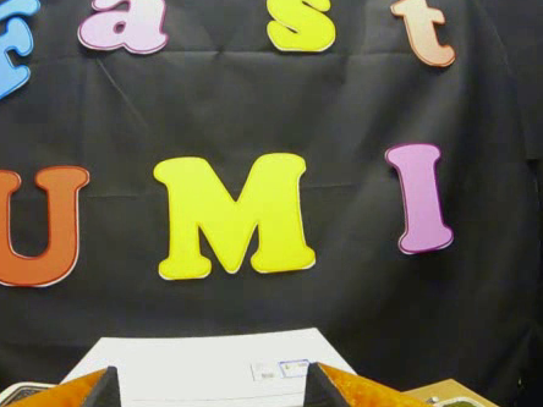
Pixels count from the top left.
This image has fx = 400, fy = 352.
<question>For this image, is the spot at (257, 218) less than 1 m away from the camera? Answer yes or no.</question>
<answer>yes</answer>
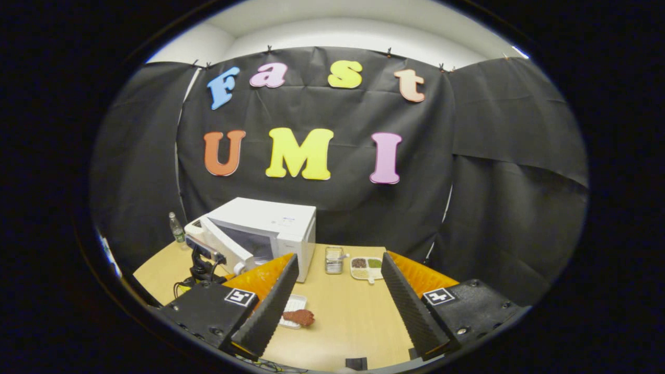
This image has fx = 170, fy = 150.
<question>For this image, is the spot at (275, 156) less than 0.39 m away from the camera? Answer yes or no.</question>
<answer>no</answer>
